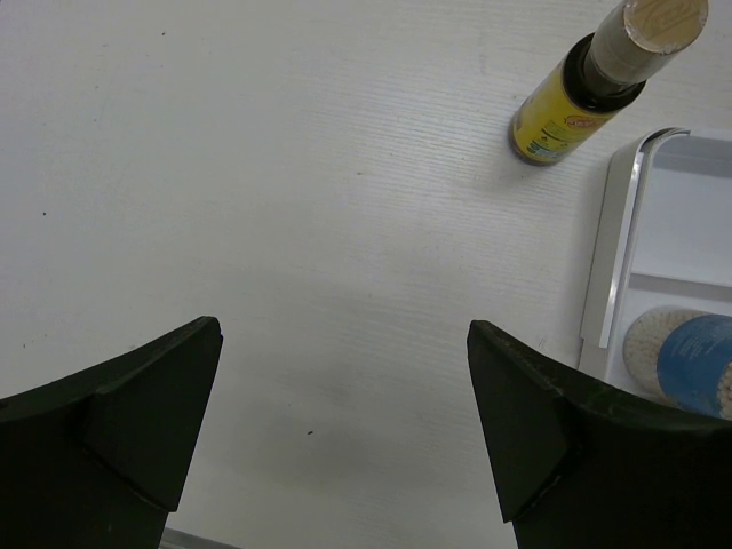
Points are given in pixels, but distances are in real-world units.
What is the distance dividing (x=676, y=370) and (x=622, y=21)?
180mm

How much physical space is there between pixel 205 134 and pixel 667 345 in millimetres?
330

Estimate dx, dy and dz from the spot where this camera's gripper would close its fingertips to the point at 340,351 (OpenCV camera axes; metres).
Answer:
(-0.007, 0.036, 0.174)

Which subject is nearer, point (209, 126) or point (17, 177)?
point (209, 126)

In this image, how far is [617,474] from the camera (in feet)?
0.205

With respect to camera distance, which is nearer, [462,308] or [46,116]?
[462,308]

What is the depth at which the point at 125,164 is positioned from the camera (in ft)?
1.109

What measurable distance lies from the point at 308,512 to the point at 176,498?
0.243 meters

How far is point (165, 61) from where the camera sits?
33.1cm

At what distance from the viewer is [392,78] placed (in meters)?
0.311

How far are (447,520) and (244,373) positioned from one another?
0.182 m

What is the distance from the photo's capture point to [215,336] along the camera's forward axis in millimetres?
150

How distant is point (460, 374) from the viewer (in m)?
0.314

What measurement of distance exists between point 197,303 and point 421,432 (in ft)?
0.621

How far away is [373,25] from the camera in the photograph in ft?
1.023

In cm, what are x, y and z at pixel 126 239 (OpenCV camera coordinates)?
(-17.6, -3.0, 34.0)

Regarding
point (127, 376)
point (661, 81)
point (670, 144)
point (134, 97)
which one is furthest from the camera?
point (134, 97)

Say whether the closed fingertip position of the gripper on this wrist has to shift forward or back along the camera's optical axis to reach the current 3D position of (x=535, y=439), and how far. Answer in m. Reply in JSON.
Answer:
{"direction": "back", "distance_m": 0.058}

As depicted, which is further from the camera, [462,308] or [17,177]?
[17,177]

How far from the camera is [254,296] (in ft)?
1.081

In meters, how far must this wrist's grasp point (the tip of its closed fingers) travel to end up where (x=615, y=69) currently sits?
0.145

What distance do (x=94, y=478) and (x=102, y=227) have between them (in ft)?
1.014

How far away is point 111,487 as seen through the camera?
8.7 cm

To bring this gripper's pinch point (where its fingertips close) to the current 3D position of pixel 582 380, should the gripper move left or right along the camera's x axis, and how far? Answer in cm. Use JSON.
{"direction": "right", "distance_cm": 5.2}

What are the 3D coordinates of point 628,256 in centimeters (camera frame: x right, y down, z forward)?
(15.7, -1.3, 25.7)

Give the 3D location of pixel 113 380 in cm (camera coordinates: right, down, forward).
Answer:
(-5.0, 2.1, 9.1)

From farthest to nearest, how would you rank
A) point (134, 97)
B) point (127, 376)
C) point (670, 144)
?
point (134, 97) > point (670, 144) > point (127, 376)
